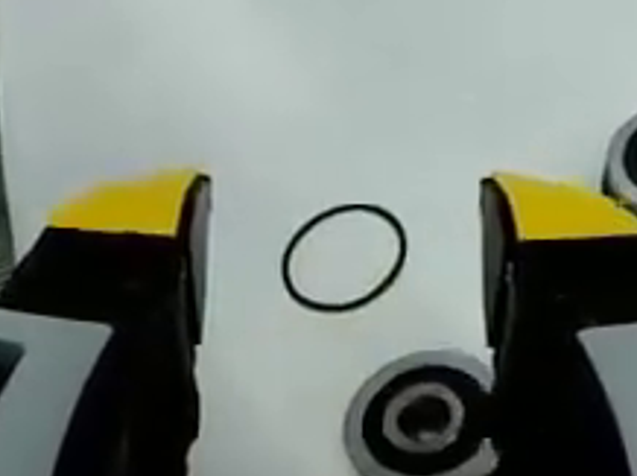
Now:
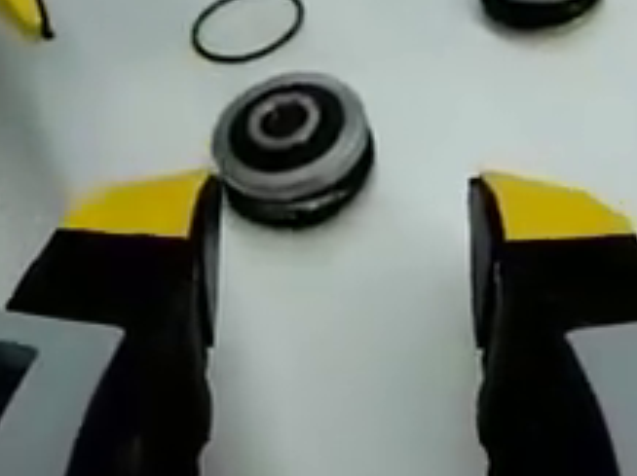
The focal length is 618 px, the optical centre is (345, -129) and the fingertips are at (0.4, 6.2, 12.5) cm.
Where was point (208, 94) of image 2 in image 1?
[316, 356]
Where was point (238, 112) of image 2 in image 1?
[367, 404]
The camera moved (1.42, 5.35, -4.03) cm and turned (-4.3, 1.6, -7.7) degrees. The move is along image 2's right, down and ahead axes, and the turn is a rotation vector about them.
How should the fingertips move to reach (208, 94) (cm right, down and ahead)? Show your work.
Match in image 1: (316, 356)
Lens distortion: too large to triangulate
Estimated depth ≈ 18.9 cm
Right of the camera ≈ -4.5 cm
Down from the camera ≈ 7.3 cm
Offset = (right, down, depth) - fingertips = (-4.5, 7.3, 18.9) - (0.4, 6.2, 12.5) = (-4.9, 1.1, 6.4) cm
Between the fingers? no
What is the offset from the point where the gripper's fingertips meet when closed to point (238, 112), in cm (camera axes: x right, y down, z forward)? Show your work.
Match in image 1: (367, 404)
Lens distortion: too large to triangulate
Estimated depth ≈ 15.6 cm
Right of the camera ≈ -2.9 cm
Down from the camera ≈ 6.5 cm
Offset = (right, down, depth) - fingertips = (-2.9, 6.5, 15.6) - (0.4, 6.2, 12.5) = (-3.3, 0.3, 3.1) cm
Between the fingers? no
